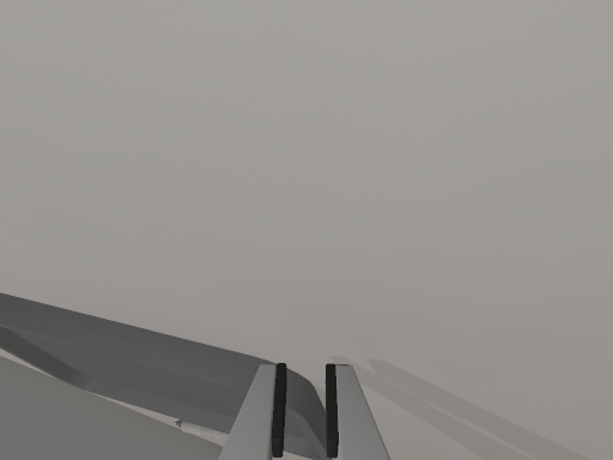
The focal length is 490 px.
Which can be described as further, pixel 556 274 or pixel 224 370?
pixel 224 370

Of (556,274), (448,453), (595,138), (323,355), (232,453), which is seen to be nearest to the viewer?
(595,138)

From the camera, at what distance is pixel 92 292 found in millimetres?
145

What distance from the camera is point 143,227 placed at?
0.096 m

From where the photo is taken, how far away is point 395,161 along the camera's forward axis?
0.193 feet

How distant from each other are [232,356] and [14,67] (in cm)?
10.8

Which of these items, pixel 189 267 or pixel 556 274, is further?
pixel 189 267

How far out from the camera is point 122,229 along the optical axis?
9.9 centimetres

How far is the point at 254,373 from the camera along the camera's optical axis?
0.488 feet

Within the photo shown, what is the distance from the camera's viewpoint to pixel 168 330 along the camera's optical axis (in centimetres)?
15.5

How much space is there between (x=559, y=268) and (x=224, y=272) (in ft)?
0.208

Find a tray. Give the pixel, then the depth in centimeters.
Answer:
(152, 382), 23.3 centimeters

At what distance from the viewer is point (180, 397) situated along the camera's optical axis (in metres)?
0.245

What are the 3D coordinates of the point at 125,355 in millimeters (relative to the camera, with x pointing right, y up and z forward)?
(-59, -41, 158)

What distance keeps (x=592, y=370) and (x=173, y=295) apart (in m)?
0.095

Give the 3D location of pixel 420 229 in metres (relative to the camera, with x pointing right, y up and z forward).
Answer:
(0.016, 0.000, 0.069)

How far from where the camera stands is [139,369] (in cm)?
21.3

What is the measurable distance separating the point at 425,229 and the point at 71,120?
0.054 metres
